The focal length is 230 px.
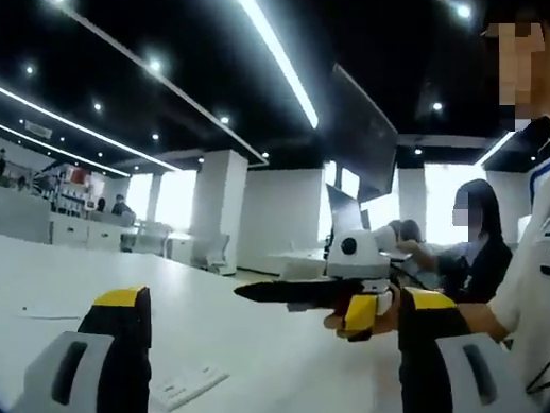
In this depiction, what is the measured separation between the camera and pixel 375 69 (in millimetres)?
2136

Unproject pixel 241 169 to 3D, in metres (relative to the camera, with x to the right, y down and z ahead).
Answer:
(-0.698, -0.776, 4.630)

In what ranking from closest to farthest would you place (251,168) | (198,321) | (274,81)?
(198,321) → (274,81) → (251,168)

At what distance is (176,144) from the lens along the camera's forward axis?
14.403 feet

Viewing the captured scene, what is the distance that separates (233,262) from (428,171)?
4.52 meters

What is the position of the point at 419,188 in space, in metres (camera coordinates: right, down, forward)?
(3.100, -0.365, 4.083)

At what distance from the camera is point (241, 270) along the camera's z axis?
196.35 inches

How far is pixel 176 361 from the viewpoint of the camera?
21.6 centimetres

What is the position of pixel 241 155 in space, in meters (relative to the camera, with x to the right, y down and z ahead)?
(-0.716, -1.091, 4.708)

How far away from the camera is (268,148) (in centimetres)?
444.6

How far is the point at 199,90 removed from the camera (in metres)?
2.83

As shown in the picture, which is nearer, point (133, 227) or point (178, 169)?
point (133, 227)

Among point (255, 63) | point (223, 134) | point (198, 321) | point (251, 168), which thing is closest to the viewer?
point (198, 321)

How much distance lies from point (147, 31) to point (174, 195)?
4.27 meters

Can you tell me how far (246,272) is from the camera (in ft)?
16.09

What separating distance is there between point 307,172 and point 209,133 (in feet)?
7.66

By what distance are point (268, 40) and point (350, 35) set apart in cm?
89.2

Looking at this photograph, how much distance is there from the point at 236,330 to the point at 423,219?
15.616ft

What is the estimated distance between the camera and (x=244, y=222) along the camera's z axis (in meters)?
5.27

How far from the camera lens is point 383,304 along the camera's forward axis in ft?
0.60

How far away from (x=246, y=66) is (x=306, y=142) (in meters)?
2.04

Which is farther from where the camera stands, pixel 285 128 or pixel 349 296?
pixel 285 128

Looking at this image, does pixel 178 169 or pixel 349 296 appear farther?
pixel 178 169
